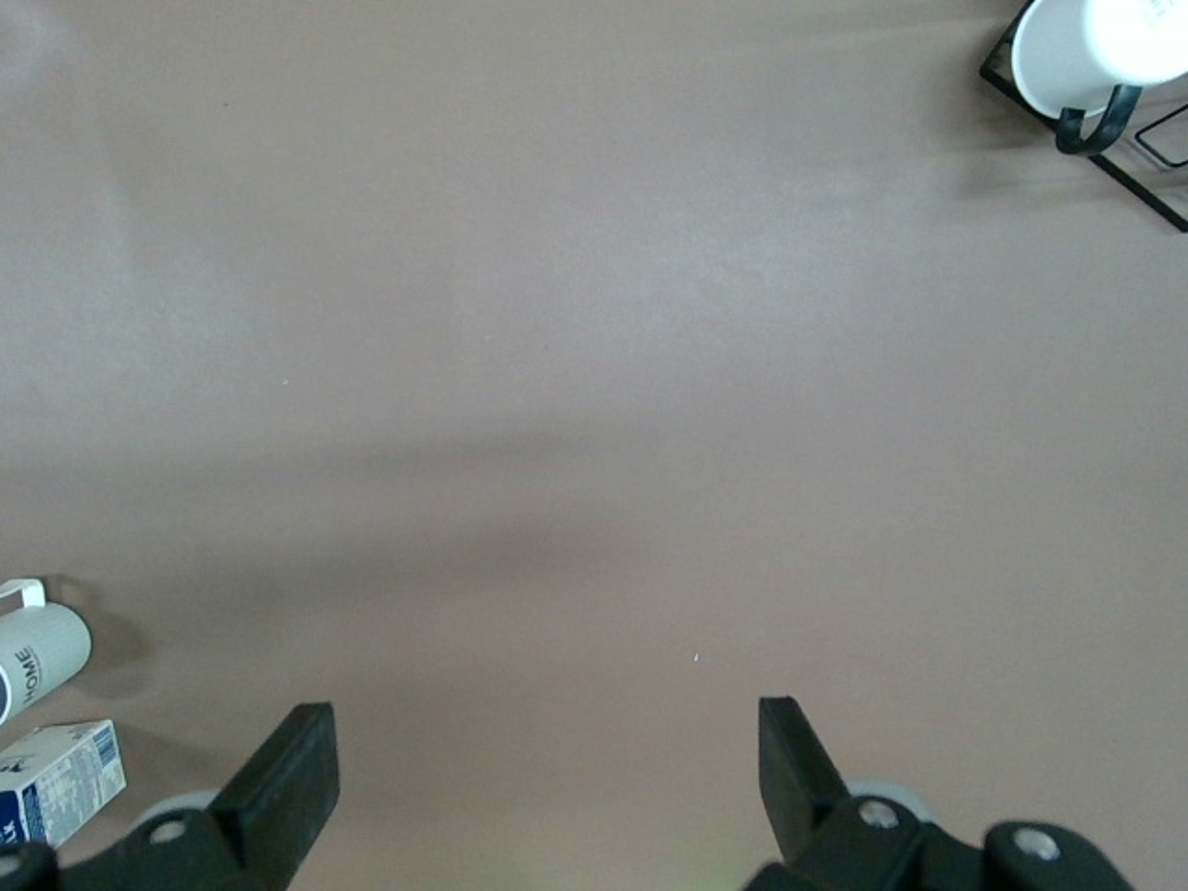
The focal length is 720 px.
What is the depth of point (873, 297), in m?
0.600
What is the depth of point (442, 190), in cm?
59.3
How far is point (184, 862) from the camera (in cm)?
9.6
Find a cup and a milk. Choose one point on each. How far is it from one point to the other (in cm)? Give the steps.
Cup: at (36, 652), depth: about 59.6 cm
Milk: at (56, 780), depth: about 59.8 cm
Difference in the image plane: about 10.9 cm
Depth difference = 59.8 - 59.6 = 0.2 cm
Total distance = sqrt(difference in the image plane^2 + depth difference^2) = sqrt(10.9^2 + 0.2^2) = 10.9 cm
